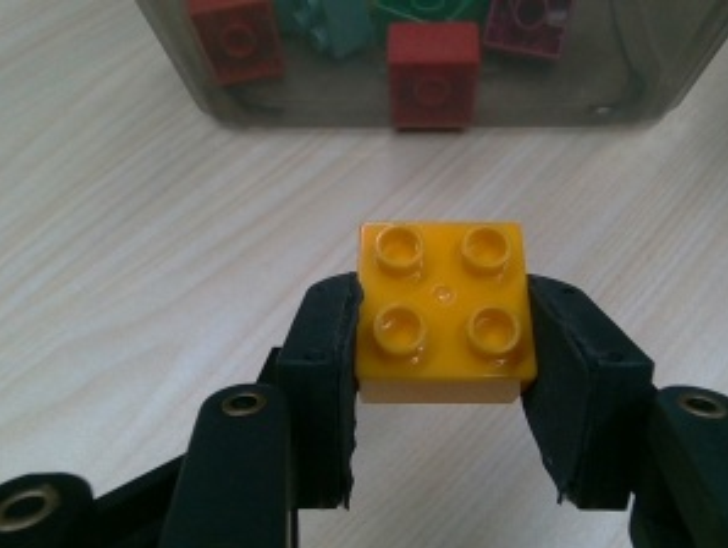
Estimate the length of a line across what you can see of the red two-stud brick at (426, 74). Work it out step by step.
Real size ≈ 3.0 cm
Edge pixels: (389, 74), (477, 74)
Apparent size = 477 - 389 = 88 px
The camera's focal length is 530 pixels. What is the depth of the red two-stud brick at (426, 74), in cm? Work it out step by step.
Depth = focal length × real size / apparent size = 530 × 3.0 / 88 = 18.1 cm
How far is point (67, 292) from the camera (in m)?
0.183
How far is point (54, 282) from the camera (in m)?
0.185
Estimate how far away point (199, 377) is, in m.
0.166
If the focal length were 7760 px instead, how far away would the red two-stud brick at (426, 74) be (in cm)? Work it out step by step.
Depth = focal length × real size / apparent size = 7760 × 3.0 / 88 = 264.5 cm
